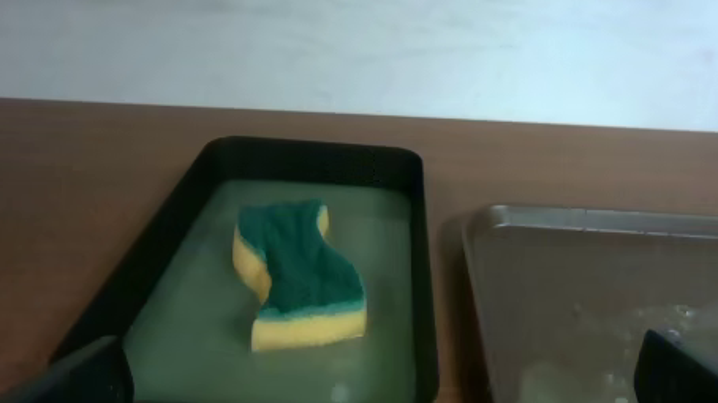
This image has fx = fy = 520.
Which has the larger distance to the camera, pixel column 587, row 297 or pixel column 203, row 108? pixel column 203, row 108
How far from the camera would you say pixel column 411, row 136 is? 22.4 in
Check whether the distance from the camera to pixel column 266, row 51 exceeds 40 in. no
